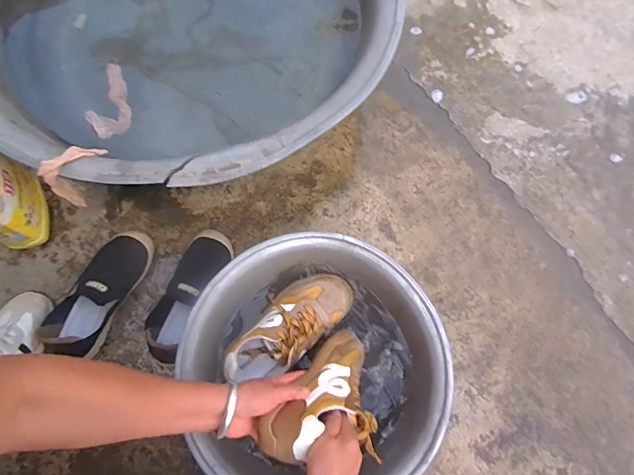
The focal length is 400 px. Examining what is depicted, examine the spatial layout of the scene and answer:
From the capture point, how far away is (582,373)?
75.4 cm

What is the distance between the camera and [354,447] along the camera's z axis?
489 mm

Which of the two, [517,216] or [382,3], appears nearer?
[382,3]

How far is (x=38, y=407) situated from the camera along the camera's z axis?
0.351 metres

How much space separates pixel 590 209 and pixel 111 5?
42.77 inches

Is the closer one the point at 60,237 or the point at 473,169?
the point at 60,237

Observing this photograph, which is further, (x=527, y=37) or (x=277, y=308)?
(x=527, y=37)

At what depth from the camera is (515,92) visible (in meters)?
0.916

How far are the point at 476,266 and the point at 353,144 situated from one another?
35.7 cm

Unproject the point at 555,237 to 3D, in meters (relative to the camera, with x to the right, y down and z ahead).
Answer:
(0.489, -0.001, 0.826)

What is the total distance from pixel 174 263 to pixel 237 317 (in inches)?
7.42

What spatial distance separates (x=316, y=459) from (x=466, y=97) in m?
0.800

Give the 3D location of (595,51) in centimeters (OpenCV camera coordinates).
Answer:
(66.1, -44.3, 95.8)

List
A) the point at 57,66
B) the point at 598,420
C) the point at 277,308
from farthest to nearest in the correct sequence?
the point at 57,66
the point at 598,420
the point at 277,308

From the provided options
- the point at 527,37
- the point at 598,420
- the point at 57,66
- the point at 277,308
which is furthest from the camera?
the point at 527,37

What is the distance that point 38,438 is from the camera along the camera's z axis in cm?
35.7

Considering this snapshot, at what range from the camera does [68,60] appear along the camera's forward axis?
2.681ft

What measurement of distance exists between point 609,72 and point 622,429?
2.553 ft

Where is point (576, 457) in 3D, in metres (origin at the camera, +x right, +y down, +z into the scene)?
(0.459, 0.390, 0.713)

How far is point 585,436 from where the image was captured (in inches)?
28.48

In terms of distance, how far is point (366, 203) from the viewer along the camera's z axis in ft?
2.705

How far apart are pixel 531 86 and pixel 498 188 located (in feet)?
0.904

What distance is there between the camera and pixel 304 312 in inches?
25.88
